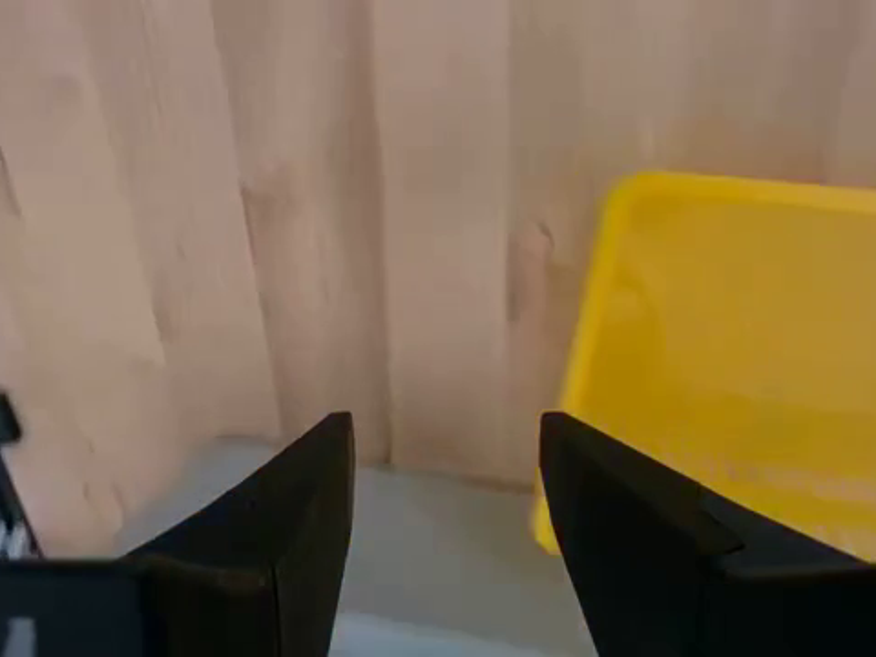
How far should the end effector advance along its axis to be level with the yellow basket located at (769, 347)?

0.085 m

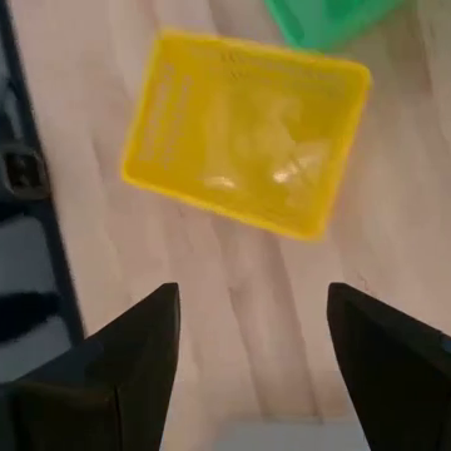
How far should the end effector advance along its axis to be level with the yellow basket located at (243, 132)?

0.235 m

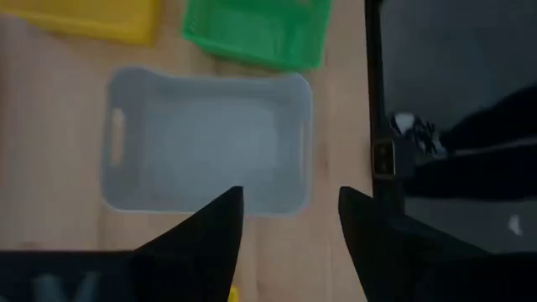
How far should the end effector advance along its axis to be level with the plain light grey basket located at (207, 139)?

0.222 m

